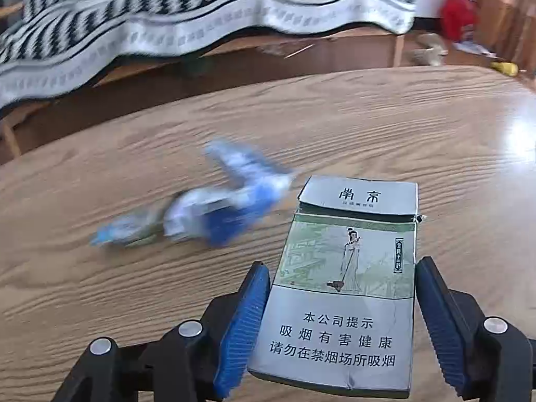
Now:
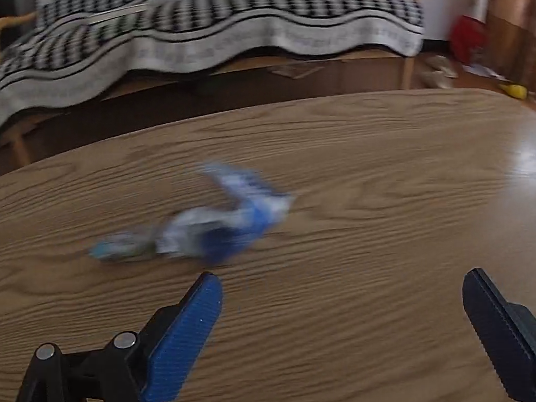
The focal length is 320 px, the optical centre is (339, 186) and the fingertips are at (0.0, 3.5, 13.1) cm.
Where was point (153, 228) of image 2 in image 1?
[157, 211]
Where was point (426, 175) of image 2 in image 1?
[423, 151]
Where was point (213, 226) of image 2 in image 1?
[218, 206]
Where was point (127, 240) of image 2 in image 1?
[130, 224]
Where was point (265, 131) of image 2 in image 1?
[261, 109]
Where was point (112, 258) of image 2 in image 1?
[115, 243]
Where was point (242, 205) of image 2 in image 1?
[246, 183]
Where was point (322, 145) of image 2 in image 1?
[319, 123]
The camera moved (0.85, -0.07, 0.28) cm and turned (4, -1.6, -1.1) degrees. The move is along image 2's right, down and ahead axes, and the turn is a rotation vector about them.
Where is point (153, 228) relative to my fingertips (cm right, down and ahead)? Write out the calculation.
Match in image 1: (157, 211)
Lens distortion: too large to triangulate
Estimated depth ≈ 24.1 cm
Right of the camera ≈ -16.0 cm
Down from the camera ≈ 3.6 cm
Offset = (right, down, depth) − fingertips = (-16.0, 3.6, 24.1) − (0.0, 3.5, 13.1) = (-16.0, 0.1, 11.0) cm
Between the fingers? no
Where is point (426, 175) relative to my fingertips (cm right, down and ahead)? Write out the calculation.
Match in image 1: (423, 151)
Lens distortion: small
With the camera's turn undone = (423, 151) rotated by (-4, 1.6, 1.1) degrees = (433, 175)
Shift in x = 433 − 426 = 7 px, too small to triangulate
Estimated depth ≈ 33.0 cm
Right of the camera ≈ 9.2 cm
Down from the camera ≈ -1.1 cm
Offset = (right, down, depth) − fingertips = (9.2, -1.1, 33.0) − (0.0, 3.5, 13.1) = (9.2, -4.6, 19.9) cm
Between the fingers? no
